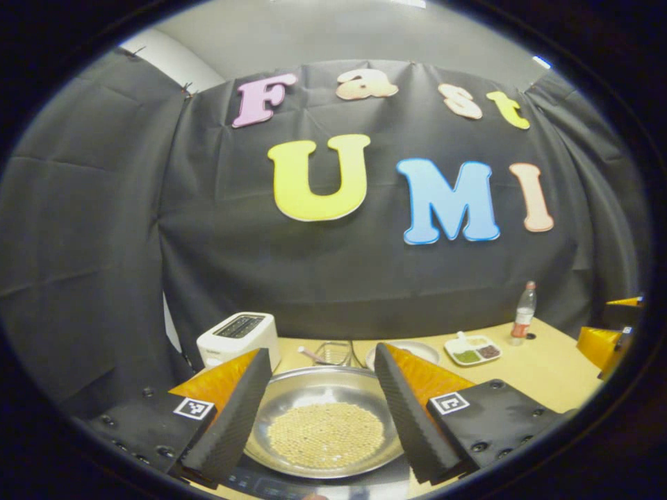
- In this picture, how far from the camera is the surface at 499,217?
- About 66.0 centimeters.
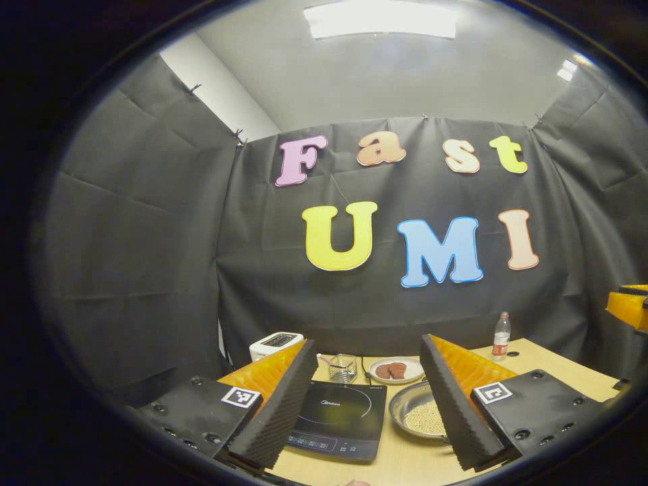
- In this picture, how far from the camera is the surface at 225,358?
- About 96.2 centimeters.
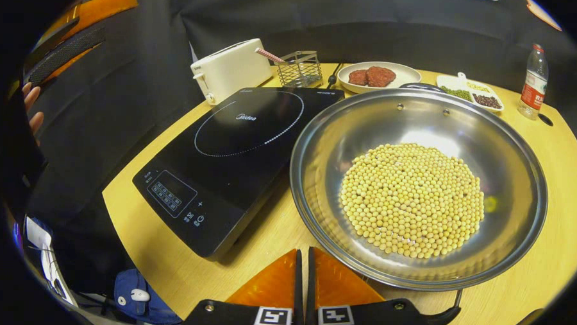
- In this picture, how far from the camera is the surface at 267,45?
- About 68.5 centimeters.
